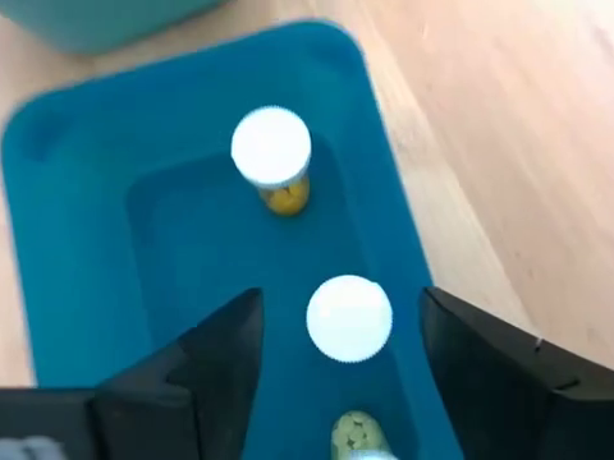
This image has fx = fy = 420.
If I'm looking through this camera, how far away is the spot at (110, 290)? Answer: 0.171 m.
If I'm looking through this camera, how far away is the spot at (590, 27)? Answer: 0.204 m.
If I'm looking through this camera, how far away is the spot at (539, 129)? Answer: 0.197 m.
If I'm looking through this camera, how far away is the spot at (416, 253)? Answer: 0.125 m.
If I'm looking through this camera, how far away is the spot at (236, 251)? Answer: 0.193 m.
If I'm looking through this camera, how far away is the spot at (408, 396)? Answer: 0.177 m.
